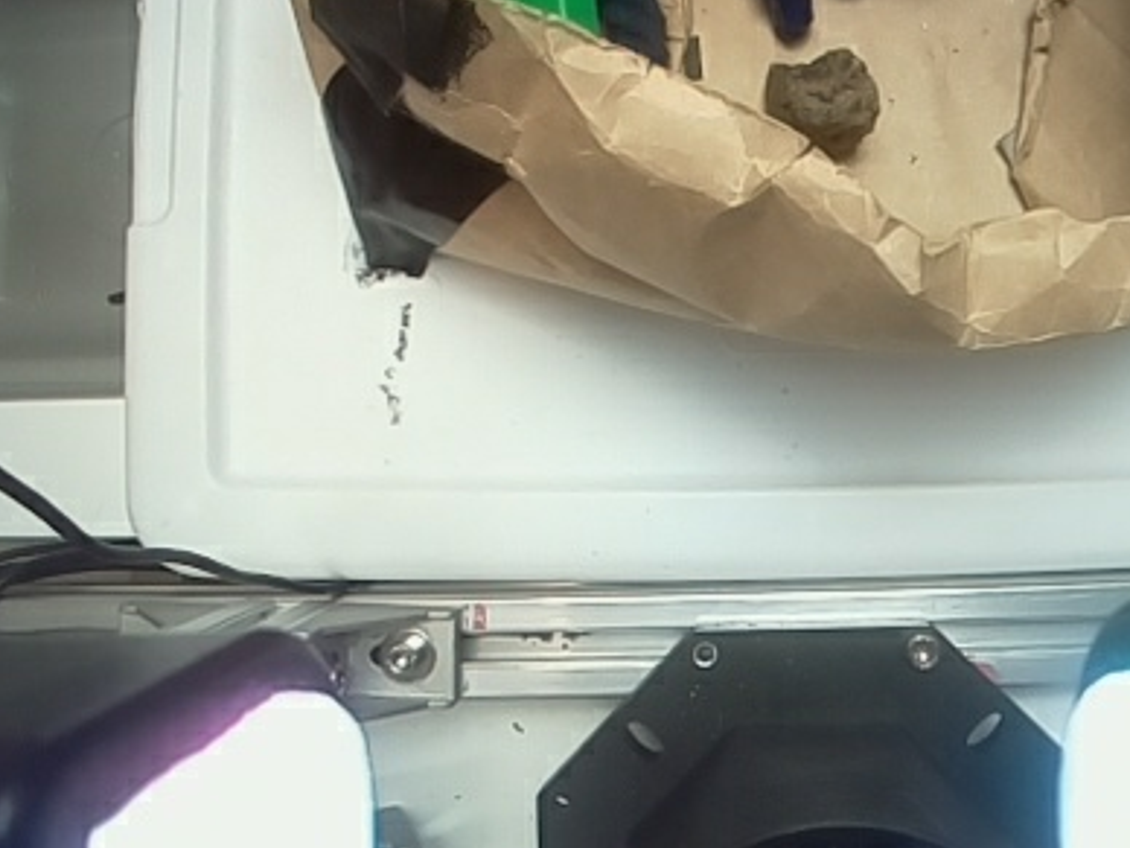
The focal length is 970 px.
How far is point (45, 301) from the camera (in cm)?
31.4
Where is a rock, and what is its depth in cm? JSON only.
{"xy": [822, 100], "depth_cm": 26.2}
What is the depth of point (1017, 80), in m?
0.288
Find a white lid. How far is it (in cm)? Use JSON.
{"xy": [793, 438], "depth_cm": 28.3}
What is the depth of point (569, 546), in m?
0.283
